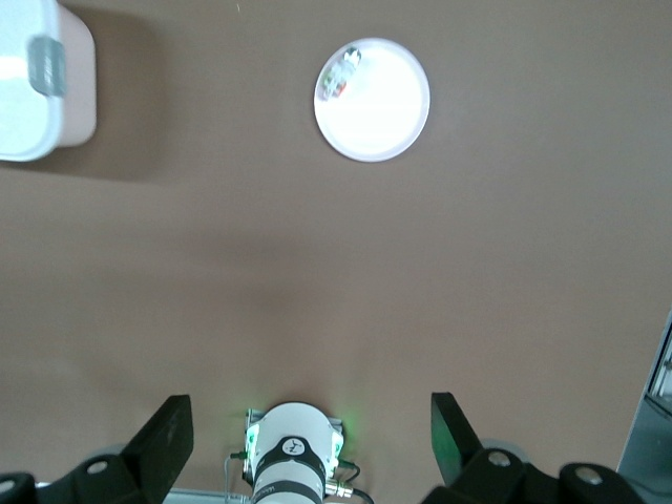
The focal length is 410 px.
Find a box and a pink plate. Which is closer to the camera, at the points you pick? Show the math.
Box: pixel (42, 85), depth ≈ 50.2 cm
Pink plate: pixel (373, 100), depth ≈ 65.9 cm
Comparison: 50.2 < 65.9
Answer: box
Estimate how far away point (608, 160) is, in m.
0.689
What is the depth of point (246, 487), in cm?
82.8
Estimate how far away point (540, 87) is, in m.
0.660
